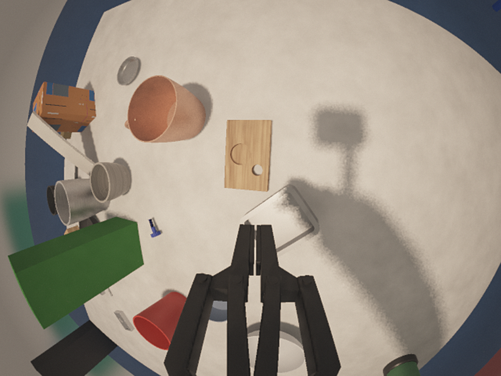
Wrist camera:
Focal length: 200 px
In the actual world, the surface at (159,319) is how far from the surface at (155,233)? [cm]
14.9 centimetres
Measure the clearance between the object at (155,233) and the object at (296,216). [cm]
15.9 centimetres
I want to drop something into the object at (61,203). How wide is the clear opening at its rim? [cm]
8.0 centimetres
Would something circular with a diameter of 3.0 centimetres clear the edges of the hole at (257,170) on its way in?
no
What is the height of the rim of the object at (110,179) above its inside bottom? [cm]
5.3 centimetres
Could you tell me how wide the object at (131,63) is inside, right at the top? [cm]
5.7 centimetres
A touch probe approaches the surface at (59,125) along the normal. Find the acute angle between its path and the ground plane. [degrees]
0°
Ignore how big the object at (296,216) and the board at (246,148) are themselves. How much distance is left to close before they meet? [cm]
0.8 centimetres
